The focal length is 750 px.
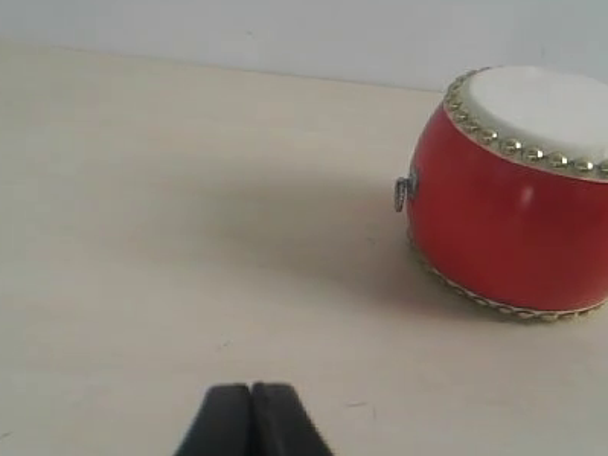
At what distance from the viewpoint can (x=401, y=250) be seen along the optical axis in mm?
471

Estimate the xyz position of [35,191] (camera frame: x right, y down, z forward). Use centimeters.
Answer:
(-17.1, -2.3, 46.7)

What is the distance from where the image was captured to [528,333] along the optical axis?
1.382 ft

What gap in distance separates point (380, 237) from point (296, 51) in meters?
0.25

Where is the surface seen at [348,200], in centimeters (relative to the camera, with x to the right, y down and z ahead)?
(3.0, -1.9, 51.2)

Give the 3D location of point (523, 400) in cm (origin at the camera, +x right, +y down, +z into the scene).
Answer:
(10.7, 8.4, 37.9)

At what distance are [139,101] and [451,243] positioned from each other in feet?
0.97

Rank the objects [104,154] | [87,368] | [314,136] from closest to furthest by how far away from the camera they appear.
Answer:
[87,368] → [104,154] → [314,136]

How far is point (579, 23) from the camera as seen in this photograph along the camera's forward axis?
654mm

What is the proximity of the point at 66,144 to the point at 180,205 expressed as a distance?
108mm

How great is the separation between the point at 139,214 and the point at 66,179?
62mm

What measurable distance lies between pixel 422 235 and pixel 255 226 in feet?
0.34

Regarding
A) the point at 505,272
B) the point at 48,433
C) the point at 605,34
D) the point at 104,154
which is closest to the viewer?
the point at 48,433

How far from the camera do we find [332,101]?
2.104ft

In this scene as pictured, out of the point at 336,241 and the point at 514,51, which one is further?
the point at 514,51

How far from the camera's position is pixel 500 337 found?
0.41 metres

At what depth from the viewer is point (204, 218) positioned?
1.537ft

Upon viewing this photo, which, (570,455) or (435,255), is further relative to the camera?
(435,255)

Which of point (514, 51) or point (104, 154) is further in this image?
point (514, 51)

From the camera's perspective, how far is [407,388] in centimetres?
37.2

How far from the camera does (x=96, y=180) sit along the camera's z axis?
487 millimetres

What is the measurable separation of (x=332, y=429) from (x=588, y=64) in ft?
1.53

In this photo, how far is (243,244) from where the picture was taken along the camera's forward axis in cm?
45.1
